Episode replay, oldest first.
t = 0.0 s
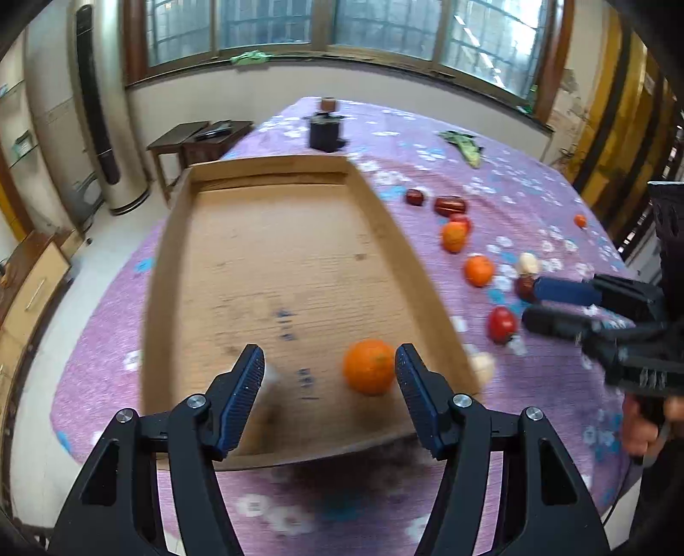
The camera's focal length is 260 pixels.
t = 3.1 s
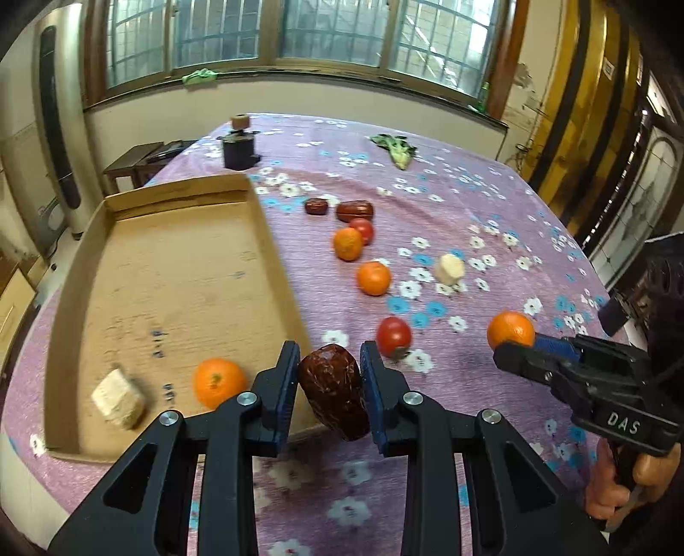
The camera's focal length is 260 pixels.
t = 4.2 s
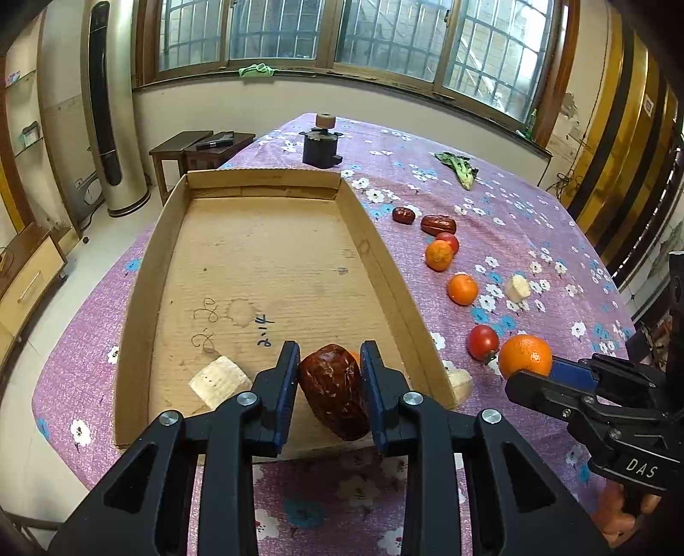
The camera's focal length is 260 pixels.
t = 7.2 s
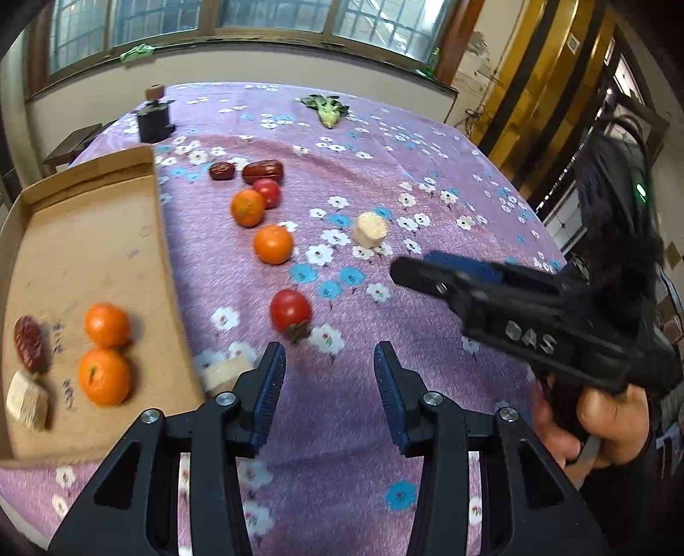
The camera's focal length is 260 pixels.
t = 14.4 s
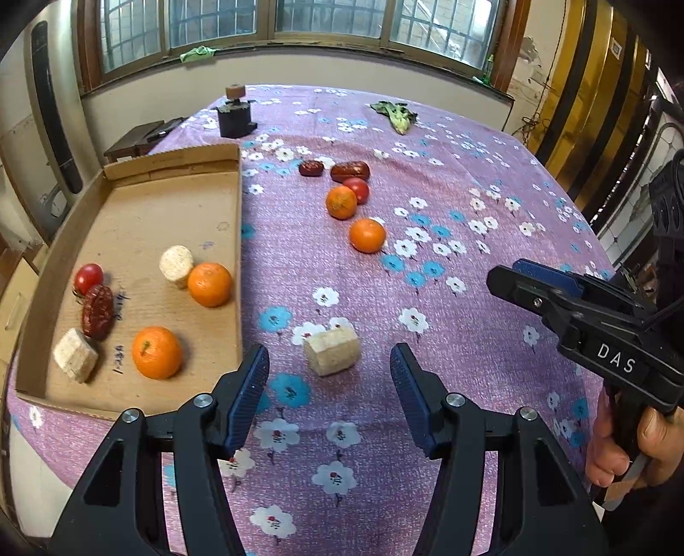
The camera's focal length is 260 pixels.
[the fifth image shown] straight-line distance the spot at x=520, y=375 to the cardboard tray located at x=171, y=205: 38.8 centimetres.
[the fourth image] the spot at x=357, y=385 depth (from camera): 16.7 centimetres.
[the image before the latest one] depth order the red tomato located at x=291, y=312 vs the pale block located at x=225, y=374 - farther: The red tomato.
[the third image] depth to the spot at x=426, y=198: 37.3 centimetres.
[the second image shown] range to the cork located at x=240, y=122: 35.0 centimetres.
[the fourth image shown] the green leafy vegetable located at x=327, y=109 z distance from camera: 43.4 centimetres.
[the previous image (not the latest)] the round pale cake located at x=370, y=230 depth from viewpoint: 23.6 centimetres.
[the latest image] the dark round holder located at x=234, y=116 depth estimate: 34.1 centimetres.
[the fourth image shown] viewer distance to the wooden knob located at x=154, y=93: 24.9 centimetres.
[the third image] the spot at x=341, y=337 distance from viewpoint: 20.1 centimetres.
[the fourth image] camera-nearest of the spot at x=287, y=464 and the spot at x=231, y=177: The spot at x=287, y=464.
